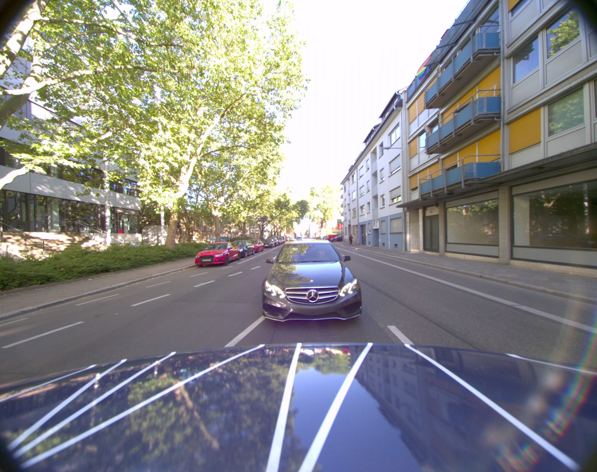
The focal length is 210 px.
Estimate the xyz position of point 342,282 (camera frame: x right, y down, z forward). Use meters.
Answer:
(0.80, 0.82, 3.93)

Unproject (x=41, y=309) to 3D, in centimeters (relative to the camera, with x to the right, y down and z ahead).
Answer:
(-673, 185, 546)

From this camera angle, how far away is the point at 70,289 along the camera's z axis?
24.1 ft

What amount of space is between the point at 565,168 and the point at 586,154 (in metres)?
1.30

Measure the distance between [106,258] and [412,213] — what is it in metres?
20.0

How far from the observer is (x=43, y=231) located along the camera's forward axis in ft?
53.3

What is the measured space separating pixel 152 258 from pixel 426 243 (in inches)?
706

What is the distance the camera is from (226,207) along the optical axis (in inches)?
1023

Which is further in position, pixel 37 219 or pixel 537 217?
pixel 37 219

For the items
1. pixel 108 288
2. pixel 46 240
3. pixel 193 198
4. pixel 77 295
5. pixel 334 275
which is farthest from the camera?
pixel 193 198

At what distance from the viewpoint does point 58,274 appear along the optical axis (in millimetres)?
7846

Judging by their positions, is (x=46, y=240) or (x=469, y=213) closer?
(x=469, y=213)

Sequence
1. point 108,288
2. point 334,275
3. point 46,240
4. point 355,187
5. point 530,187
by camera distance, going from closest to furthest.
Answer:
point 334,275 < point 108,288 < point 530,187 < point 46,240 < point 355,187

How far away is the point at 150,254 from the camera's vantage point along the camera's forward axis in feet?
41.7

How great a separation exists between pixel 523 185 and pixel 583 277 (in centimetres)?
373

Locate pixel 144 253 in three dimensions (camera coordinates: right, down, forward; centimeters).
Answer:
(-918, 88, 1238)

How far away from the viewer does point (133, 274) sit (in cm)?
1037

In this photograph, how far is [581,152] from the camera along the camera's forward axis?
227 inches

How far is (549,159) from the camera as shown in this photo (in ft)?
24.2

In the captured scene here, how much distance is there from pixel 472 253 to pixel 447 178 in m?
4.09

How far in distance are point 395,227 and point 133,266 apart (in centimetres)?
2000

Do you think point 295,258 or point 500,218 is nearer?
point 295,258

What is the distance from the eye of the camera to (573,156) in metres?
5.97
